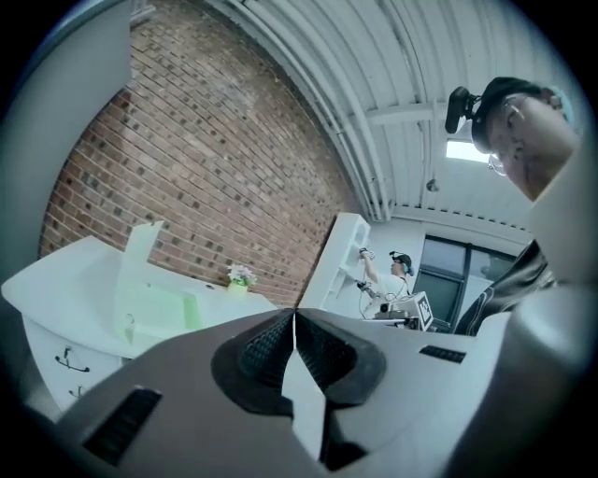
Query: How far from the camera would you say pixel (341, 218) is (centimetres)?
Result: 169.3
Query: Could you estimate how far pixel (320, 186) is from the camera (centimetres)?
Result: 147.8
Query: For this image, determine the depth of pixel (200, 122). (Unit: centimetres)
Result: 58.9
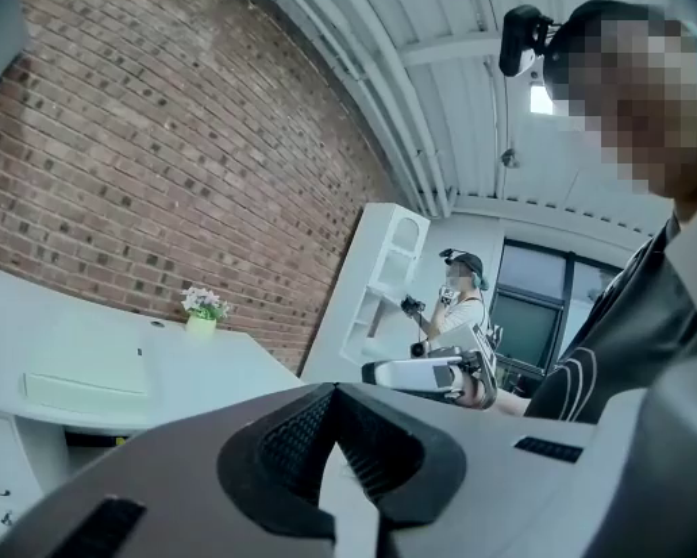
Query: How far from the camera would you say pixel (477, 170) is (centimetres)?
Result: 194.8
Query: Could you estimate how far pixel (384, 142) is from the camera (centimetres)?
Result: 166.3
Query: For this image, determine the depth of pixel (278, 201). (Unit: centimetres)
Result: 106.2
